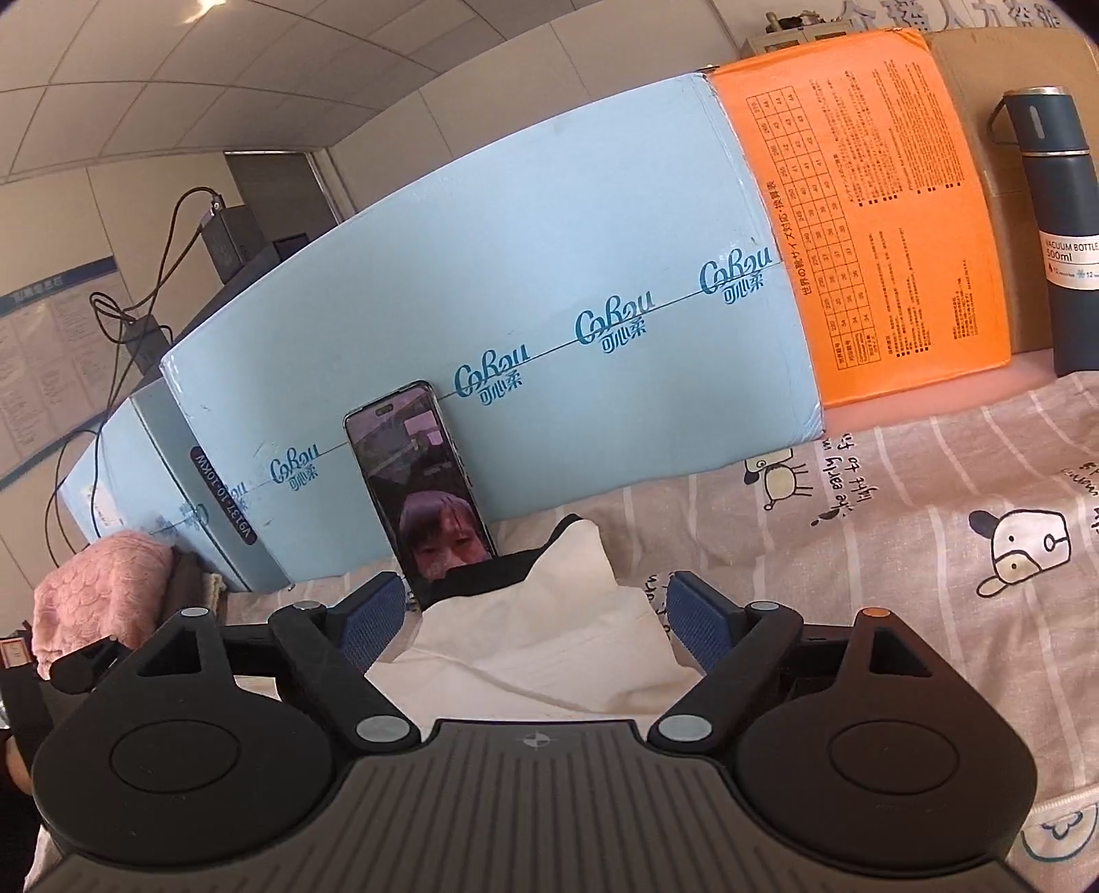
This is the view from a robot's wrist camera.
* **length (the phone):** 0.12 metres
* **the orange board distance from lens:** 0.26 metres
* **the phone depth:** 0.33 metres
